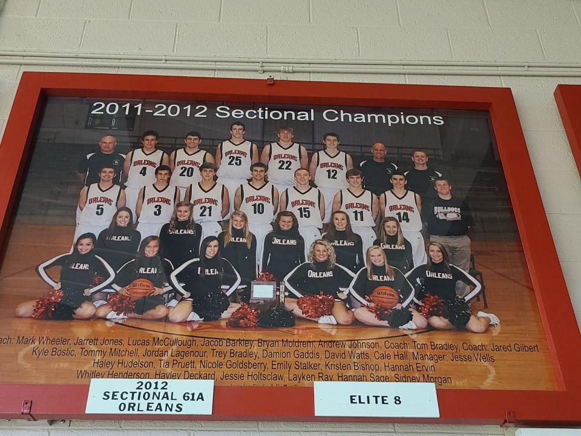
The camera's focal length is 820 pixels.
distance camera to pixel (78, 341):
290.9 cm
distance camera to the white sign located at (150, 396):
281.2 cm
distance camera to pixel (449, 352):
294.0 cm
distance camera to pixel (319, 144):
341.3 cm
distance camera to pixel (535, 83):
367.2 cm
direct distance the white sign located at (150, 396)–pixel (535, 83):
216.4 cm
